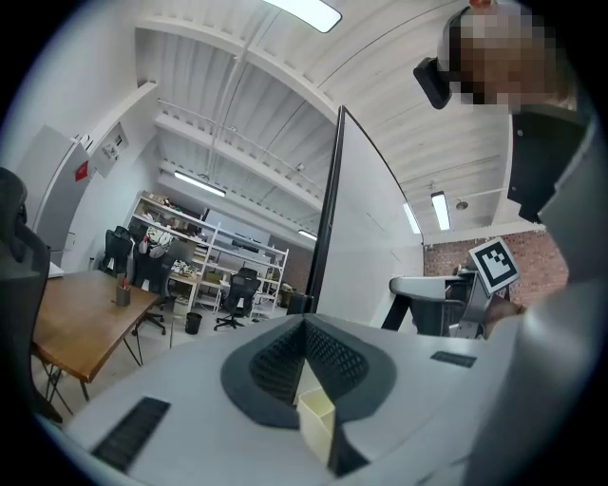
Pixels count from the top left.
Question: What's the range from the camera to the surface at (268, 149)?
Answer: 2.16 m.

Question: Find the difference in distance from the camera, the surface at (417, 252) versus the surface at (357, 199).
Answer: 0.53 m.

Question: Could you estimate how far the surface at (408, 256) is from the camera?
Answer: 0.67 m.

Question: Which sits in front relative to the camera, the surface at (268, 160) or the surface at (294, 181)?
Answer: The surface at (268, 160).

